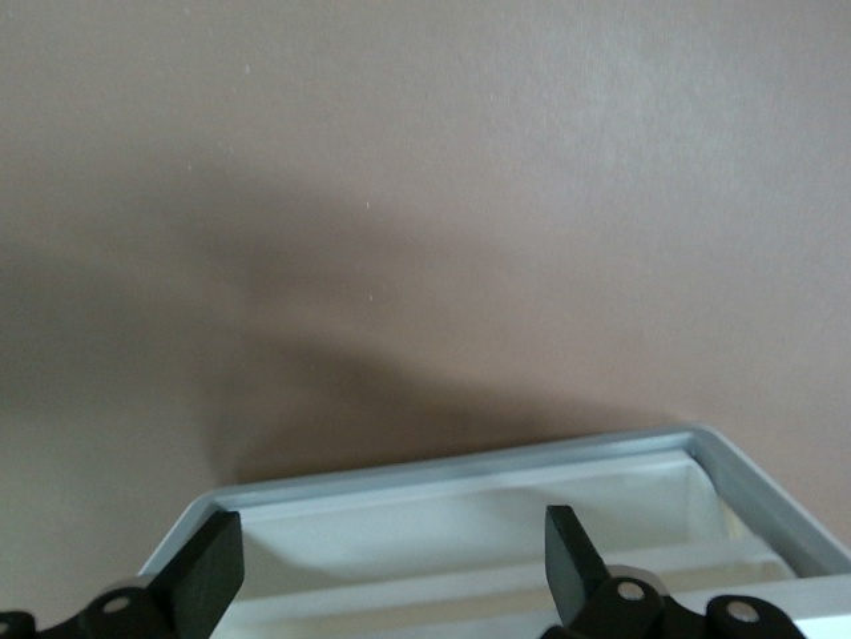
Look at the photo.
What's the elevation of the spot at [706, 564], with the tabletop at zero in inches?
Its height is 3.5 inches.
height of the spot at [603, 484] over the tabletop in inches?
It's 0.9 inches up.
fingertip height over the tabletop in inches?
I'd estimate 4.5 inches.
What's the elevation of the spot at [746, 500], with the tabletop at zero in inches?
It's 2.4 inches up.
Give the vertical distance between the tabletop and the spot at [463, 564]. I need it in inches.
It's 1.2 inches up.
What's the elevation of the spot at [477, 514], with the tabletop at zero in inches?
It's 1.0 inches up.
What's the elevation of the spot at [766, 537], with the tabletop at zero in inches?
It's 3.1 inches up.
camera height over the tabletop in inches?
It's 9.8 inches up.
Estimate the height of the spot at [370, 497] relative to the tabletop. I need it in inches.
Its height is 0.9 inches.
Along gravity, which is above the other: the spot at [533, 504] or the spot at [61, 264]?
The spot at [533, 504] is higher.
